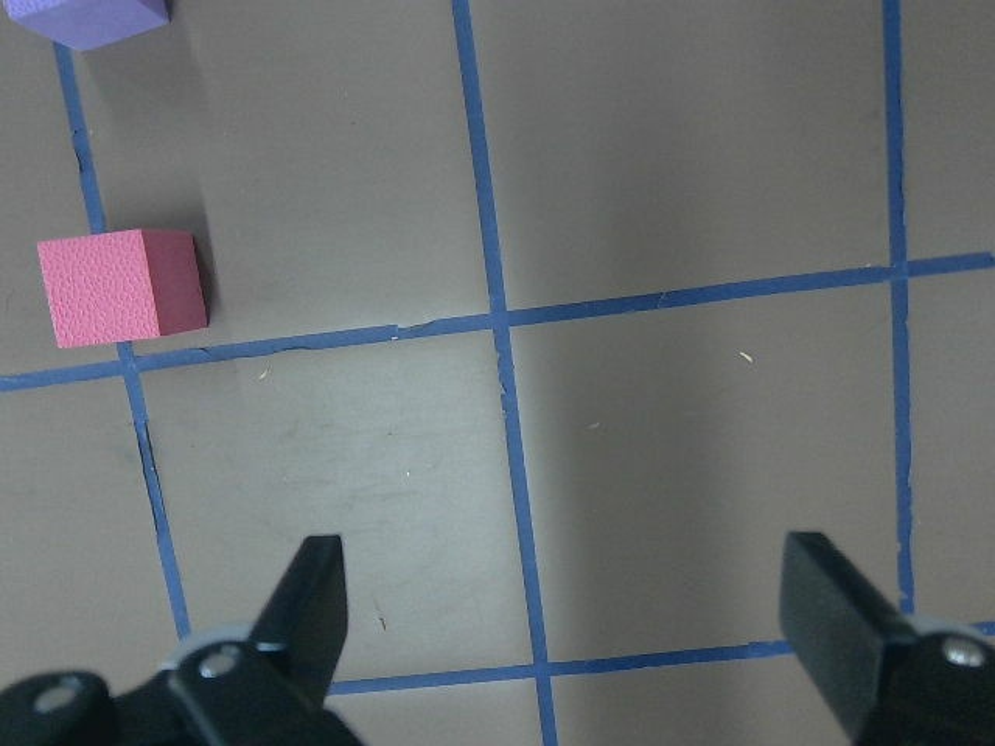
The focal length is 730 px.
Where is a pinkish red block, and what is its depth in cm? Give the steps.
Pixel: (122, 286)
Opposite edges: (115, 232), (129, 340)
Size in pixels = √((129 - 115)² + (340 - 232)²) = 109 px
Actual size ≈ 5.8 cm
Depth = focal length · actual size / size in pixels = 730 · 5.8 / 109 = 38.8 cm
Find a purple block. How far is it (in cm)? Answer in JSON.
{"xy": [67, 27], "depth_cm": 39.1}
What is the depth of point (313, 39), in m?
0.423
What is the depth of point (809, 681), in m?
0.480
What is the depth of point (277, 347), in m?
0.455
